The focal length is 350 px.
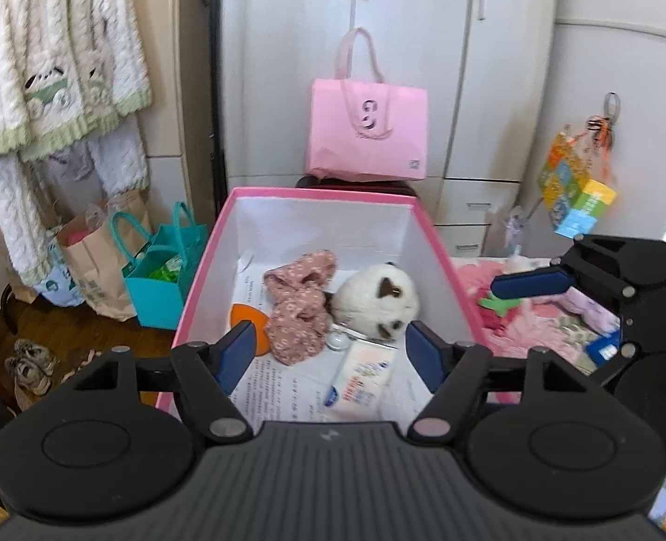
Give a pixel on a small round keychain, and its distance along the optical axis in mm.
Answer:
(338, 341), 330 mm

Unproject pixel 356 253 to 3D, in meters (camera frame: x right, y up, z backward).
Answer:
(0.028, 0.020, -0.415)

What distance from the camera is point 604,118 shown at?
2.189 ft

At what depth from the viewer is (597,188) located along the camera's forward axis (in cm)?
67.5

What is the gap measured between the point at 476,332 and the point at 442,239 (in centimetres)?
109.2

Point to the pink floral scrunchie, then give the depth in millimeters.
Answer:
(301,308), 299 millimeters

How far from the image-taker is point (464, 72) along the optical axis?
87.4cm

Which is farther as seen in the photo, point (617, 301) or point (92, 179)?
point (92, 179)

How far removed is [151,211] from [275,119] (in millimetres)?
596

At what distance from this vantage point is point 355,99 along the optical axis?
82.8 centimetres

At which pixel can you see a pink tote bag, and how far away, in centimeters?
[368,133], 85.0 centimeters

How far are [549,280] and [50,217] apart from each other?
58.98 inches

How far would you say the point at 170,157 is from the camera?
3.375ft

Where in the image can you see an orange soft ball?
[249, 314]

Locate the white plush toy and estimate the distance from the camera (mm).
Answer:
[375, 303], 309 mm

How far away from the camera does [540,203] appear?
3.449ft

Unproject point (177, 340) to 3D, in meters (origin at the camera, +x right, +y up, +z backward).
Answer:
(-0.095, -0.044, -0.196)

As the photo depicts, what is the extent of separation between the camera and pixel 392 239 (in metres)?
0.402

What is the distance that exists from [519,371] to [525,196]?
4.208 feet

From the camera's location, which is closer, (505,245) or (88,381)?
(88,381)

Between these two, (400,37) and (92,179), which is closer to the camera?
(400,37)

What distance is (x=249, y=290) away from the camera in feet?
1.267

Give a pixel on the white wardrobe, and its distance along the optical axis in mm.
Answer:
(417, 29), 782 mm
